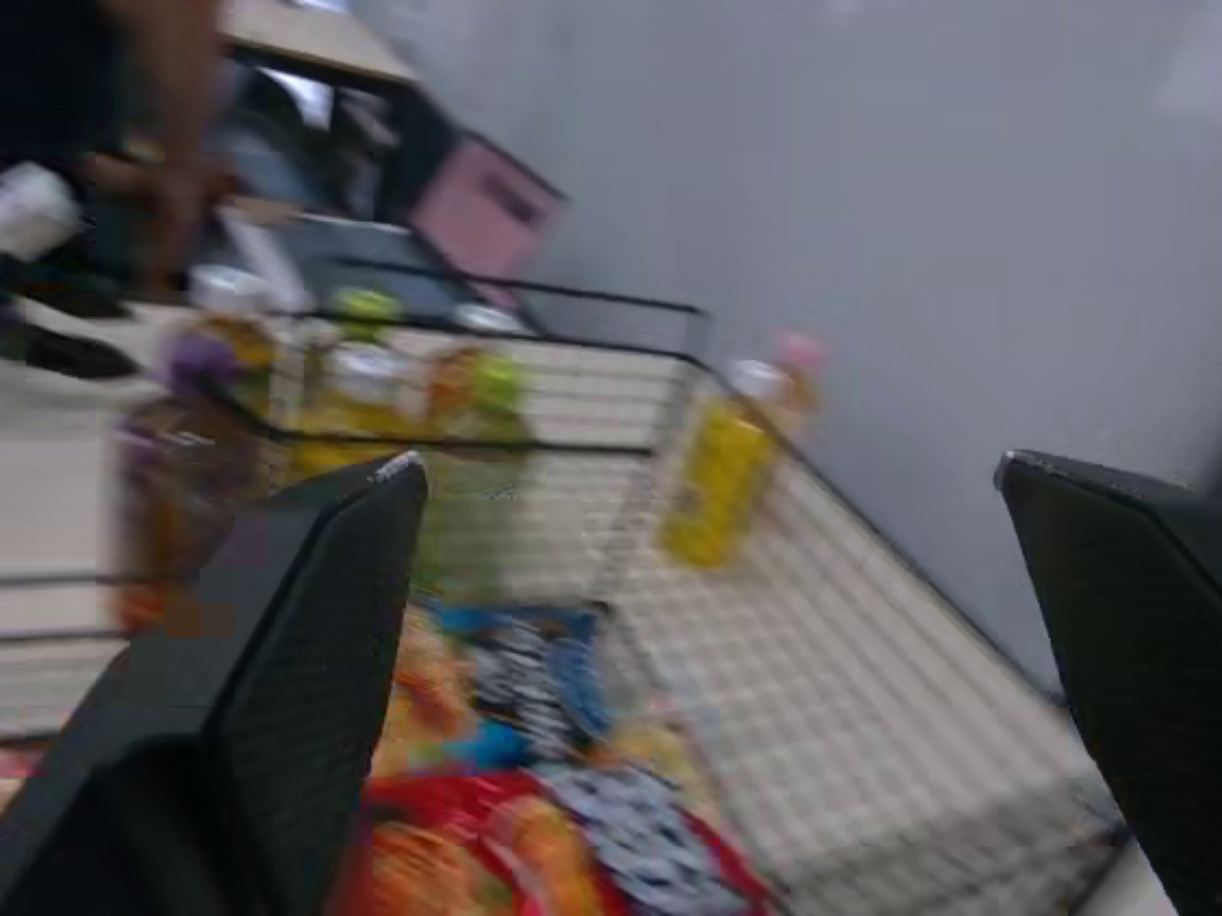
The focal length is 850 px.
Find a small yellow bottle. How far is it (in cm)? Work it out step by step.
Location: (730, 459)
Opposite edges: (690, 562), (765, 366)
Apparent size = sqrt((765 - 690)^2 + (562 - 366)^2) = 210 px
True size ≈ 15.4 cm
Depth = focal length * true size / apparent size = 850 * 15.4 / 210 = 62.3 cm
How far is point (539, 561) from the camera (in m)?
0.549
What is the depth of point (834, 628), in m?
0.594
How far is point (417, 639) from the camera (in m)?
0.354
